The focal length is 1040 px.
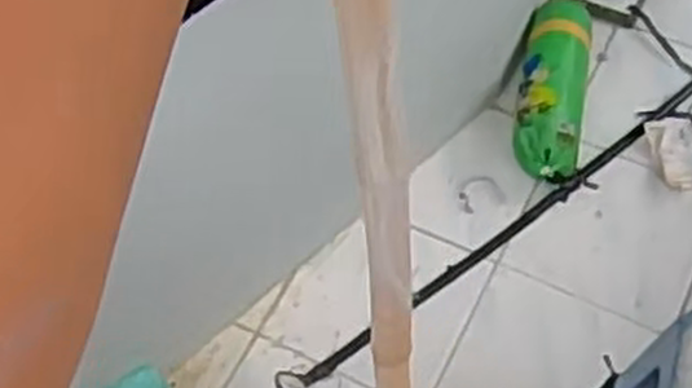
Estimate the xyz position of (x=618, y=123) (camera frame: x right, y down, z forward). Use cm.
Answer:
(49.4, -12.8, 190.7)

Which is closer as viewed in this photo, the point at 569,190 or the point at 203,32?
the point at 203,32

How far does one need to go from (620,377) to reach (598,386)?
9.8 cm

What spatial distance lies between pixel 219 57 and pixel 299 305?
42.9 centimetres

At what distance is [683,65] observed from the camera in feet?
6.48

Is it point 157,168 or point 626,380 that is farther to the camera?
point 157,168

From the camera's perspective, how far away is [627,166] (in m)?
1.86

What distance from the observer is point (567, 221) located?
1807 millimetres

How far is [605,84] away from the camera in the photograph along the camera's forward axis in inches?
77.78

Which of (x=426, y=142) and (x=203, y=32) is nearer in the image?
(x=203, y=32)

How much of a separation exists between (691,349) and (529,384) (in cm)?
47.1

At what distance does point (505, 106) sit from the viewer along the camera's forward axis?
6.258 ft

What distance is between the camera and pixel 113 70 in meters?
0.23

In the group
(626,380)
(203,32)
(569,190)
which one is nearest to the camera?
(626,380)

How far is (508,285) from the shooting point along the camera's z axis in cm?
172.8

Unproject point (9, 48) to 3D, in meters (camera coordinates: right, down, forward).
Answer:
(-0.069, -0.030, 0.211)

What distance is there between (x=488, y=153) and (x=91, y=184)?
1.67 metres

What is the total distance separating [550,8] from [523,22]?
0.265 ft

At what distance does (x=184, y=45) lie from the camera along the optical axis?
1646 millimetres

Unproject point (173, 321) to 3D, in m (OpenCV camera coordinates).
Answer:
(-0.283, 0.210, 1.709)

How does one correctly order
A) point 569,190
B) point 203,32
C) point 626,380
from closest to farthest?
point 626,380
point 203,32
point 569,190

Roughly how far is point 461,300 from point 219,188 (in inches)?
17.37

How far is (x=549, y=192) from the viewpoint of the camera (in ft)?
5.98
